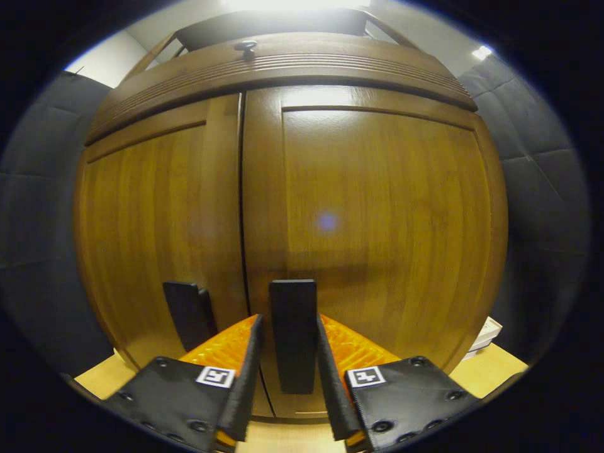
| the point at 408,227 camera depth | 5.6 inches |
| the point at 221,260 depth value | 5.7 inches |
| camera range to the point at 129,243 | 5.7 inches |
| the point at 367,246 distance to camera | 5.7 inches |
| depth at the point at 239,153 | 5.6 inches |
